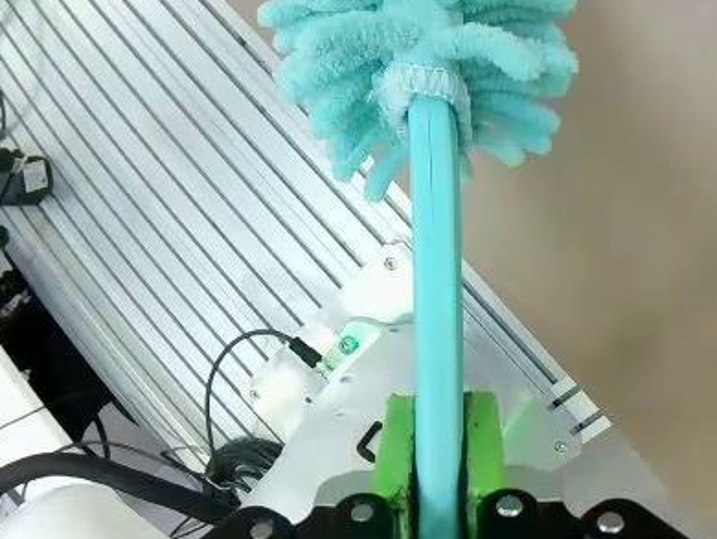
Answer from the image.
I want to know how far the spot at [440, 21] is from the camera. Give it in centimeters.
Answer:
12.4 centimeters
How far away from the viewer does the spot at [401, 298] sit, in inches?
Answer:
21.6 inches
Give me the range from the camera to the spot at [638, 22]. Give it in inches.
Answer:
11.7 inches
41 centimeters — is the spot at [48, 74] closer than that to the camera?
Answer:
No
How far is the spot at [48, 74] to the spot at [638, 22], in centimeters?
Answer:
60.8 centimeters
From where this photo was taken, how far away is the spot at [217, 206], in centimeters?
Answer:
60.5 centimeters
